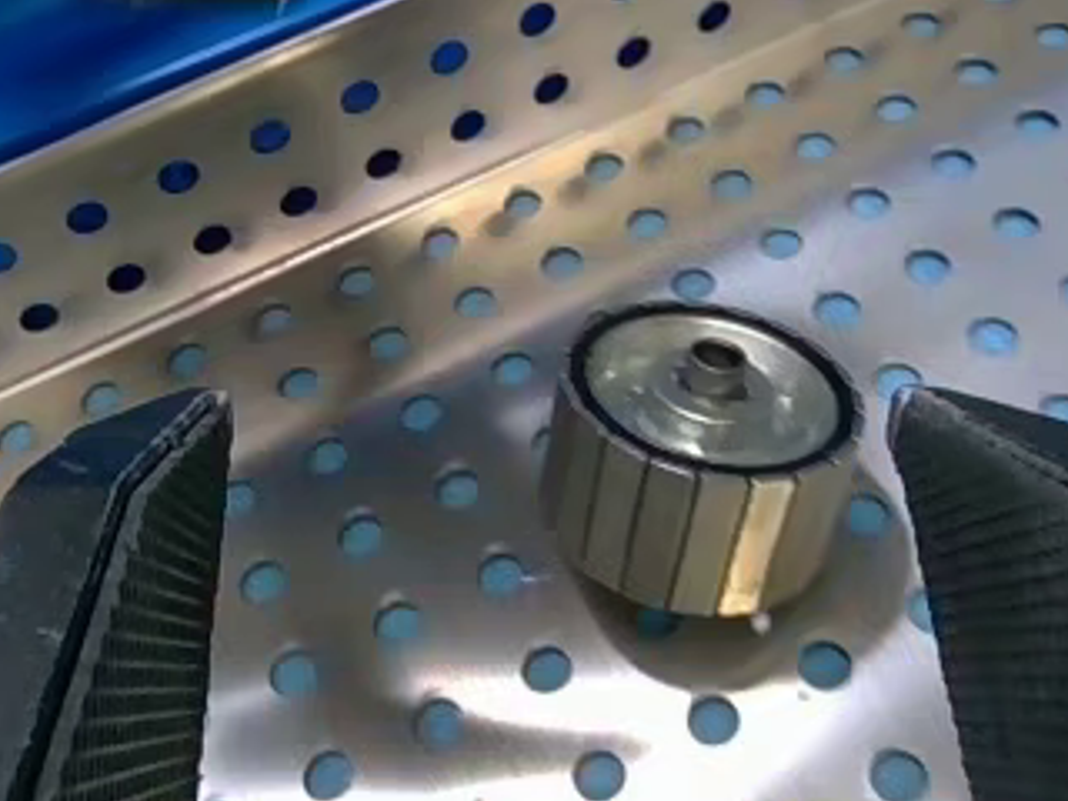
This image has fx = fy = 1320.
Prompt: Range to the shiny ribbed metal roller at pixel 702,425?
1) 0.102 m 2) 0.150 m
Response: 2

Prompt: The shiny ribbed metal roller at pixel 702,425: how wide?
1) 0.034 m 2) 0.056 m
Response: 1

